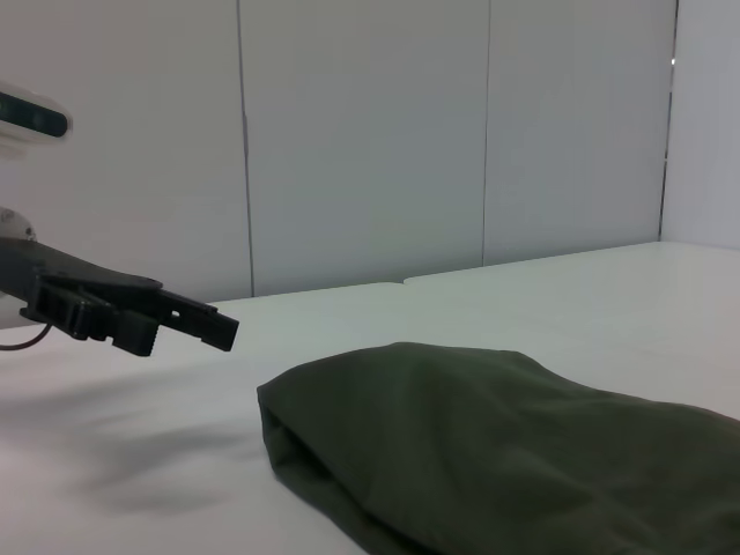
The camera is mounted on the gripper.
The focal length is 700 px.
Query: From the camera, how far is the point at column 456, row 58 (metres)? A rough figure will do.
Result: Roughly 1.01 m
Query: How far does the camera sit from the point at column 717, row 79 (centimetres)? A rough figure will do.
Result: Roughly 115 cm
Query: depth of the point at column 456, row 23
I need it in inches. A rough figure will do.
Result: Roughly 39 in
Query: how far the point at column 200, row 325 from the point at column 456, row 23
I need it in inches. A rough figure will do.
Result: Roughly 27 in
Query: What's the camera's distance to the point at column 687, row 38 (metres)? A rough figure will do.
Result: Roughly 1.18 m
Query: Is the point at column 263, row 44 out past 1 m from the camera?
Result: Nope
